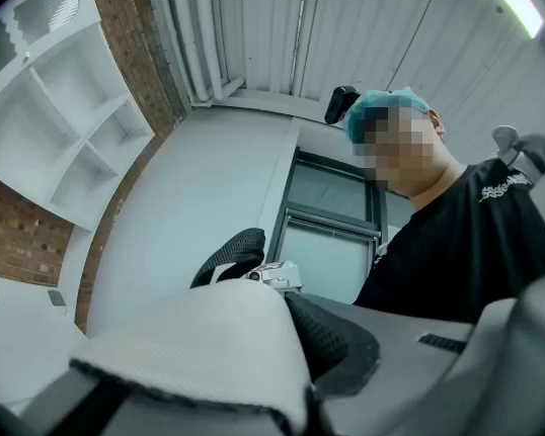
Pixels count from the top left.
Judging by eye, the surface at column 310, row 228 is 4.0 feet from the camera.
The nearer to the camera, of the surface at column 278, row 83 and the surface at column 308, row 289, is the surface at column 308, row 289.
Between the surface at column 310, row 228 and the surface at column 295, row 161, the distance is 2.5 feet.
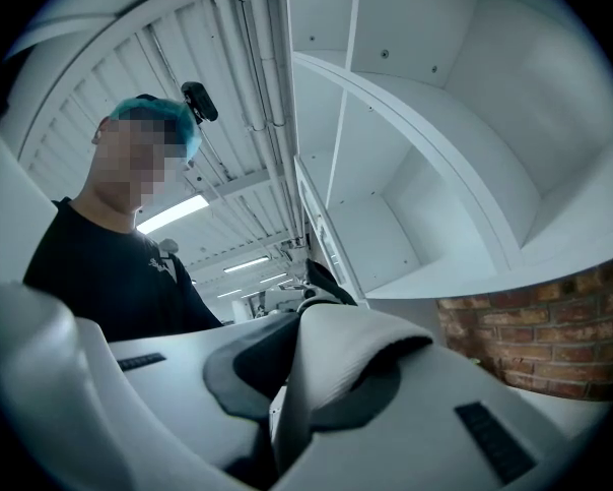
Judging by eye, the surface at column 236, row 189 is 5.7 feet from the camera.
The nearer to the camera, of the surface at column 410, row 192 and the surface at column 246, row 106, is the surface at column 410, row 192.
Between the surface at column 236, row 189 and the surface at column 246, row 106, the distance is 3.1 feet.
